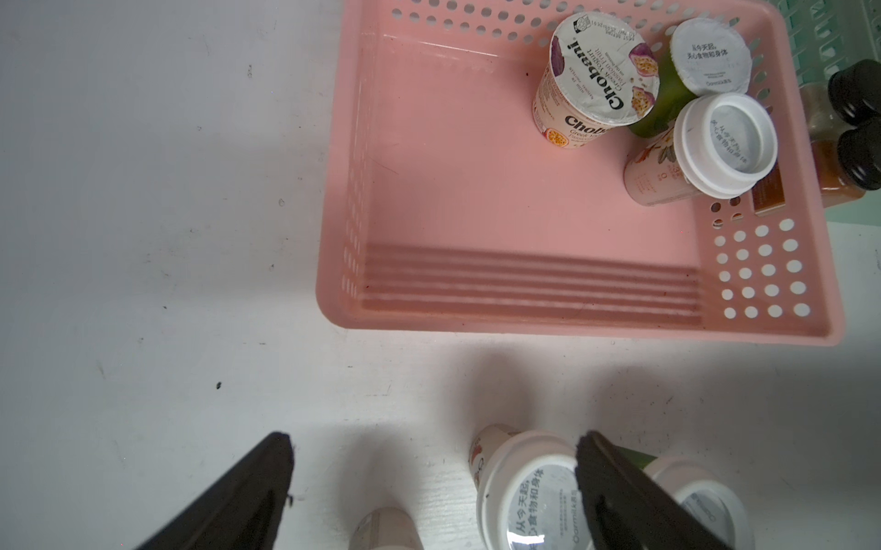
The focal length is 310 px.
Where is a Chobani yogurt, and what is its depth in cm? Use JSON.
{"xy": [598, 88], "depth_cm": 23.5}
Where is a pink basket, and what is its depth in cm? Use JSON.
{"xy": [484, 230], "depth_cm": 26.2}
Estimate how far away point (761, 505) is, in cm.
26.3
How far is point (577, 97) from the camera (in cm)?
22.8
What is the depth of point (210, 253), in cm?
22.6
